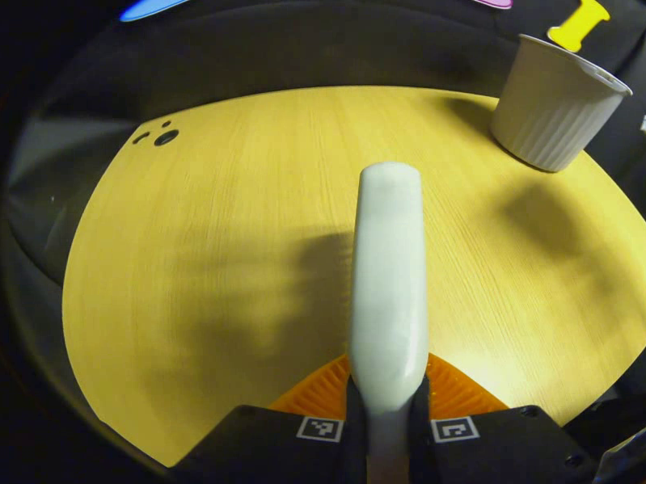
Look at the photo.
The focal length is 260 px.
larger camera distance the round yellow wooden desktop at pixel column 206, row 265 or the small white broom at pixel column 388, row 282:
The round yellow wooden desktop
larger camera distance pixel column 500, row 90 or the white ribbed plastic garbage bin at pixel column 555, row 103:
Pixel column 500, row 90
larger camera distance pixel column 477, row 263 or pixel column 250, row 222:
Pixel column 250, row 222
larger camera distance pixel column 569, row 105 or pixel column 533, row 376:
Pixel column 569, row 105
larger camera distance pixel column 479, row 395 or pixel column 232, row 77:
Pixel column 232, row 77
